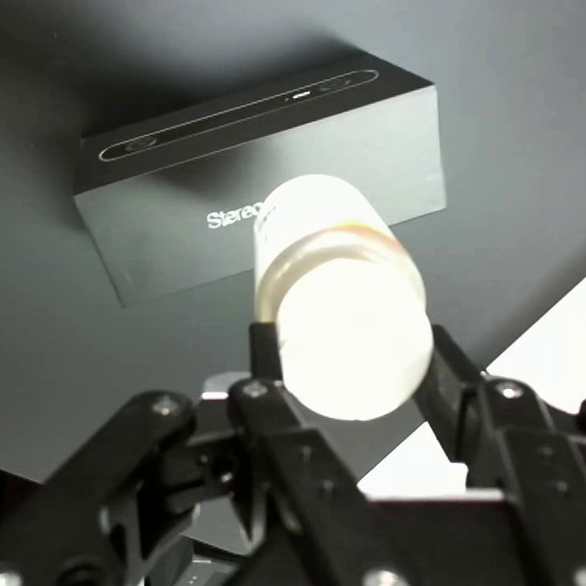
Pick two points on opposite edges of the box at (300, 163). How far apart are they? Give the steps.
Physical size ≈ 19.7 cm
Endpoints: (88, 228), (437, 122)
Size in the image = √((437 − 88)² + (228 − 122)²) = 365 px
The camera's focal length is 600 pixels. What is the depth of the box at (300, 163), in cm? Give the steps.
Distance = focal length × physical size / size in the image = 600 × 19.7 / 365 = 32.4 cm
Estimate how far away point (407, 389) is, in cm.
16.5
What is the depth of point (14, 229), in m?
0.42
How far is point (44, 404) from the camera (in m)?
0.50
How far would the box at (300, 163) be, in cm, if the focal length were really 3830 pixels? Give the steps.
Distance = focal length × physical size / size in the image = 3830 × 19.7 / 365 = 206.7 cm
